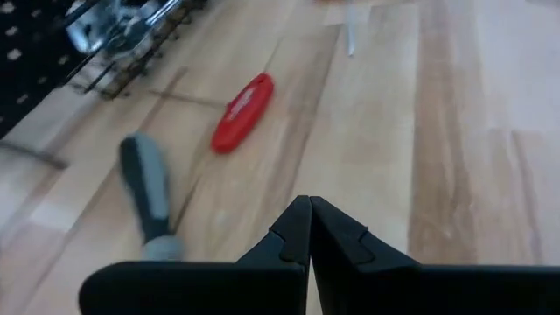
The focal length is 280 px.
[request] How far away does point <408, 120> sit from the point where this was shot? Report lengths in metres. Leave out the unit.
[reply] 0.194
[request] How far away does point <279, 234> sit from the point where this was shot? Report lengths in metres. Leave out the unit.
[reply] 0.072
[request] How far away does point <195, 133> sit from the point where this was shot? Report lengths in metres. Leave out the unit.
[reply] 0.227
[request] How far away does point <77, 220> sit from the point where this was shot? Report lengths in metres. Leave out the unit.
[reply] 0.202
